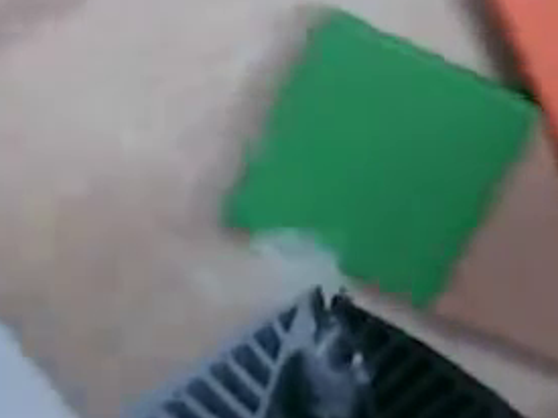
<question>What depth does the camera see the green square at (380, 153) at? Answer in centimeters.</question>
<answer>13.4</answer>
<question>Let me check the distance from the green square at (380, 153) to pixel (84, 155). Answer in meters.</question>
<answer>0.045</answer>
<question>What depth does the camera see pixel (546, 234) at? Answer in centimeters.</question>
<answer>13.8</answer>
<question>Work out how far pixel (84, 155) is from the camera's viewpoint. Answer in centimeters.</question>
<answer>14.3</answer>
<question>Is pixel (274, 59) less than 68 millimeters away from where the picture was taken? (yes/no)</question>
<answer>no</answer>
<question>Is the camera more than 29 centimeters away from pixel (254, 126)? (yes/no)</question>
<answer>no</answer>
